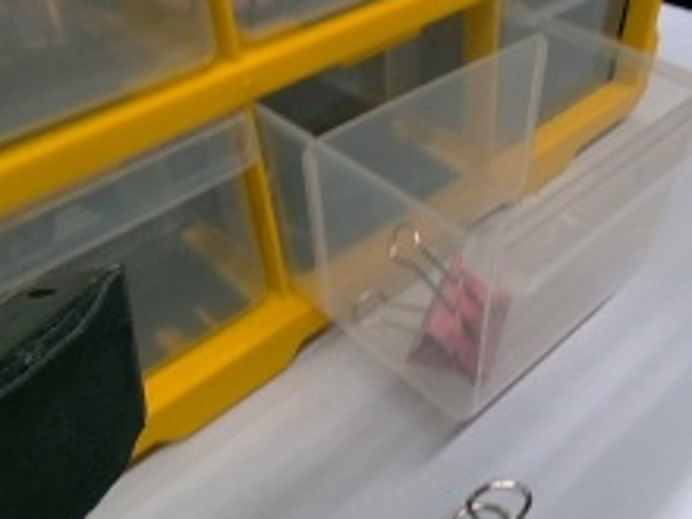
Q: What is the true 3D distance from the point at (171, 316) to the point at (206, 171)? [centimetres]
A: 5.7 cm
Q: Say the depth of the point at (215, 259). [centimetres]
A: 23.9 cm
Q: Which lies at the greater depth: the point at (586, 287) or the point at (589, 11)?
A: the point at (589, 11)
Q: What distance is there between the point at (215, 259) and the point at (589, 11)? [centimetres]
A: 21.8 cm
